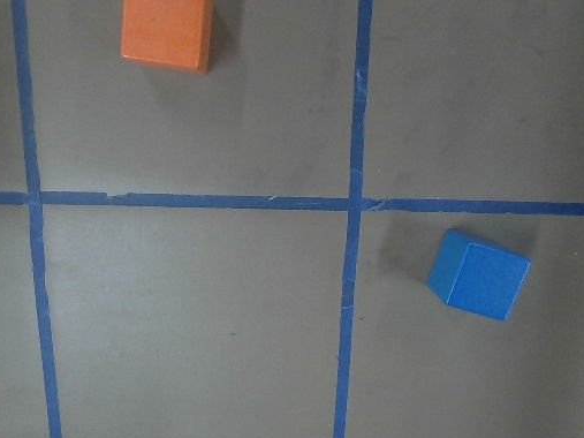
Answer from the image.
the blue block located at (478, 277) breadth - 6.6 centimetres
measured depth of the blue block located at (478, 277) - 38.0 centimetres
